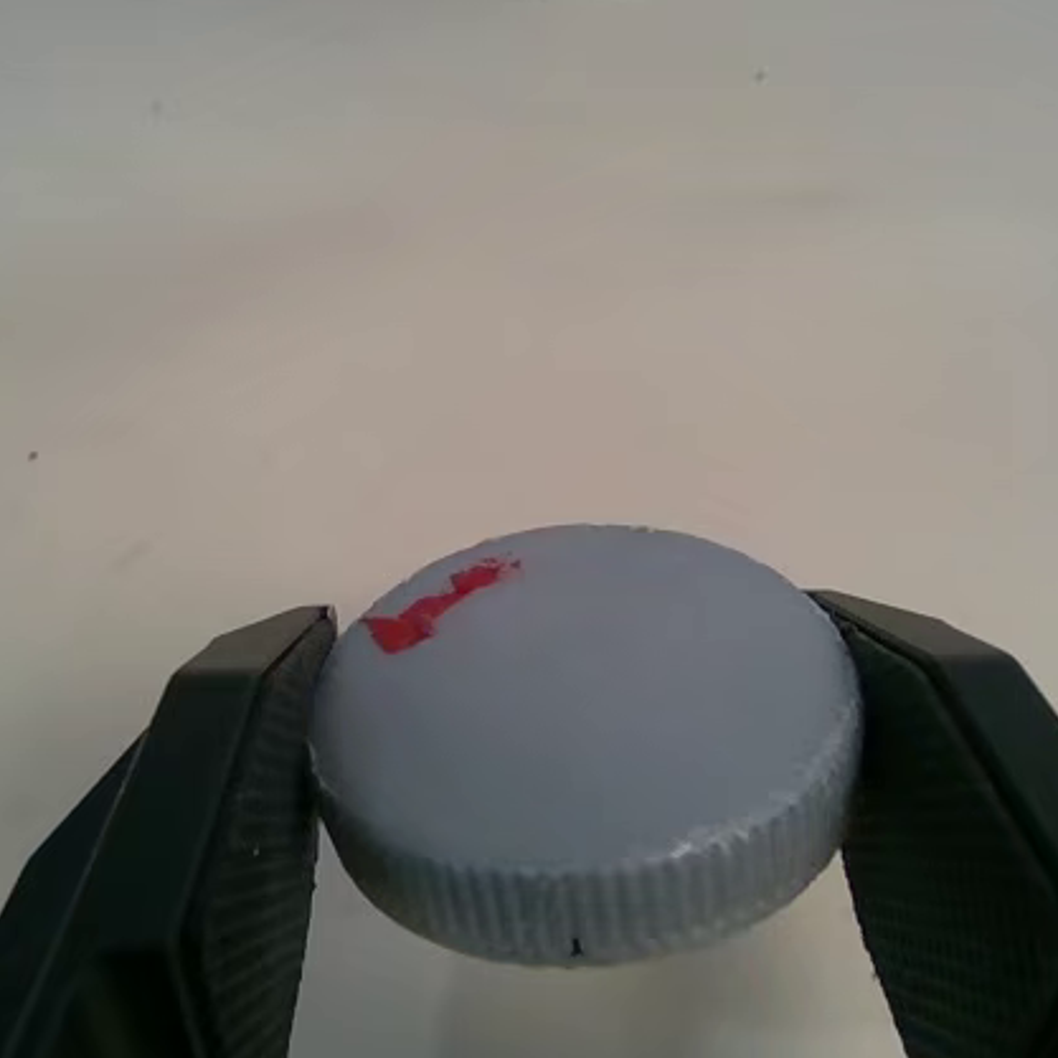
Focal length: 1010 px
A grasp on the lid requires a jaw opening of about 4.4 centimetres.
